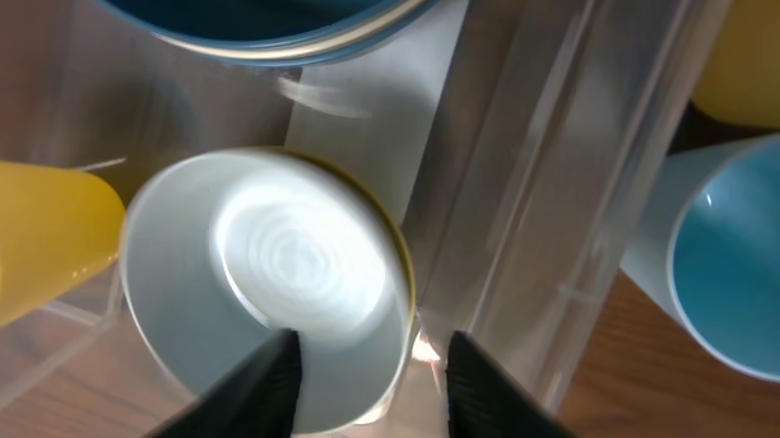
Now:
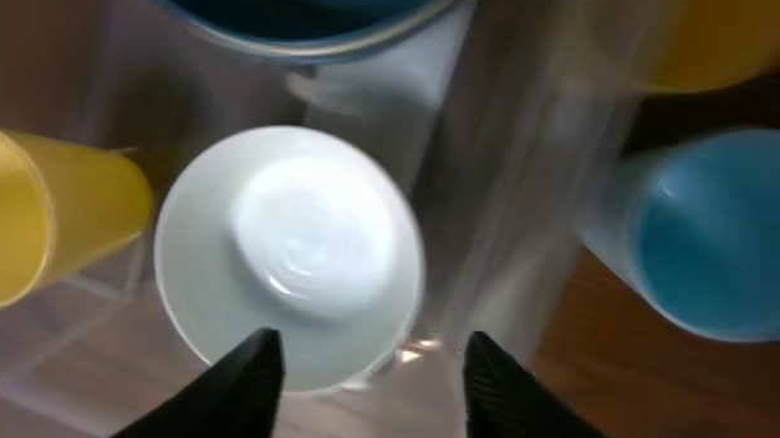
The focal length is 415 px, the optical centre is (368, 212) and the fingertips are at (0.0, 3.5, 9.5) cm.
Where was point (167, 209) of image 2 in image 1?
[129, 233]
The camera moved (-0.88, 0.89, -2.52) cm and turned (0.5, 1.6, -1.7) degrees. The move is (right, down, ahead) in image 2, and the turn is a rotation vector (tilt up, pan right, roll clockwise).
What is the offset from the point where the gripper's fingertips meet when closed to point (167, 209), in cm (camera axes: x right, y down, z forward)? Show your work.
Match in image 1: (129, 233)
Lens distortion: small
Without the rotation = (129, 233) rotated by (-0.5, -1.6, 1.7) degrees = (113, 230)
Shift in x = 113 - 167 = -54 px
Pixels from centre = 113 - 368 = -255 px
Depth = (focal length · move right - pixels from centre · move ahead) / shift = (415 · (-0.88) - (-255) · (-2.52)) / (-54) = (-365.2 - 642.6) / (-54) = -1007.8 / (-54) = 18.7 cm
Right of the camera = (x - centre x) · depth / focal length = (167 - 368) · 18.7 / 415 = -9.1 cm
Down from the camera = (y - centre y) · depth / focal length = (209 - 212) · 18.7 / 415 = -0.1 cm
From the fingertips = (right, down, depth) - fingertips = (-9.1, -0.1, 18.7) - (0.0, 3.5, 9.5) = (-9.1, -3.6, 9.2) cm
Between the fingers? no
